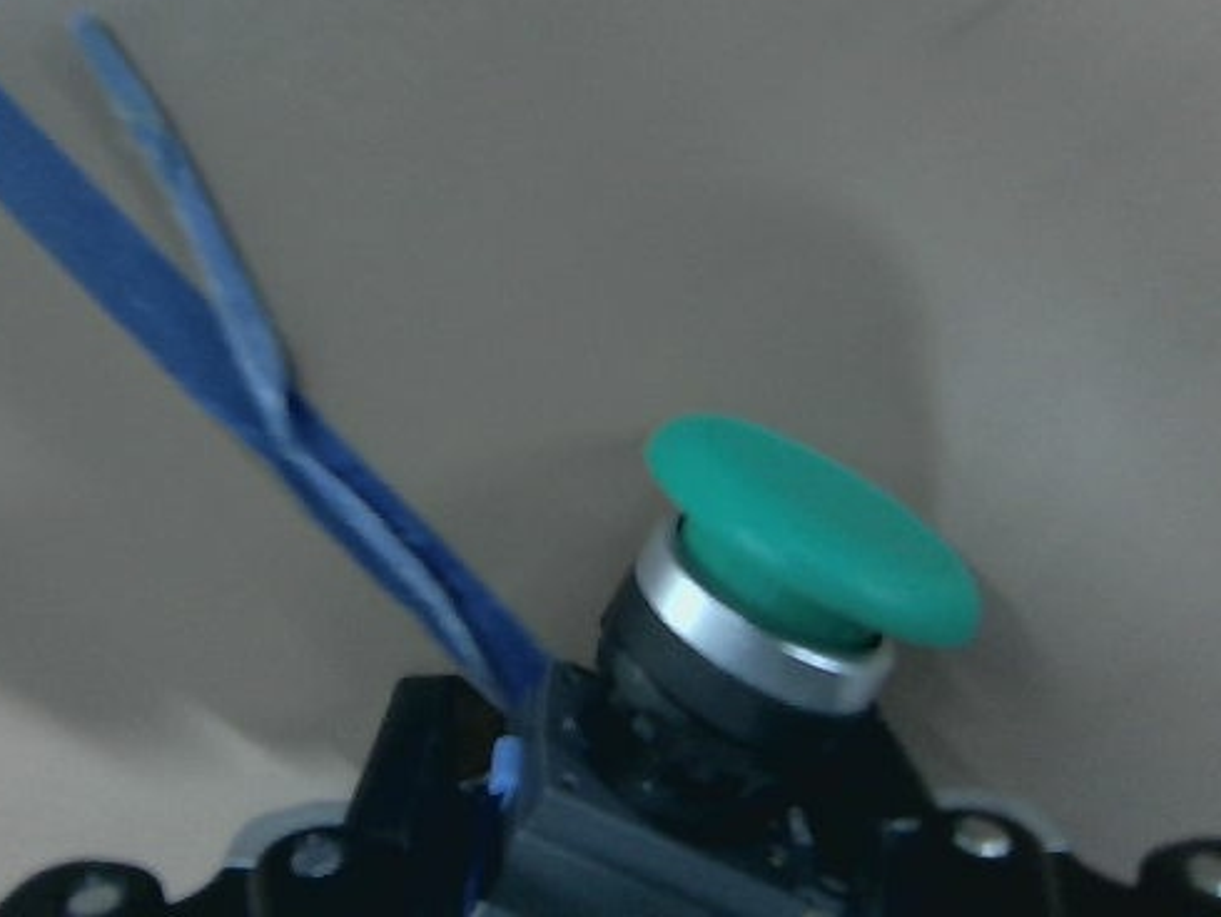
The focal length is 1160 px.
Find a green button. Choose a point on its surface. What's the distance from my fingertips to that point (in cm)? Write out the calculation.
Where the fingertips would meet: pixel (619, 738), depth ≈ 16.0 cm
Green button: pixel (798, 541), depth ≈ 12.6 cm
Forward = object depth - fingertip depth = 12.6 - 16.0 = -3.4 cm
Right of the fingertips ≈ 1.7 cm
Down from the fingertips ≈ -3.4 cm
Straight-line distance = sqrt(forward^2 + right^2 + down^2) = sqrt((-3.4)^2 + 1.7^2 + (-3.4)^2) = 5.1 cm
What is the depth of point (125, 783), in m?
0.154
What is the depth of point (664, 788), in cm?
12.3
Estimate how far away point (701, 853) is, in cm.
11.8
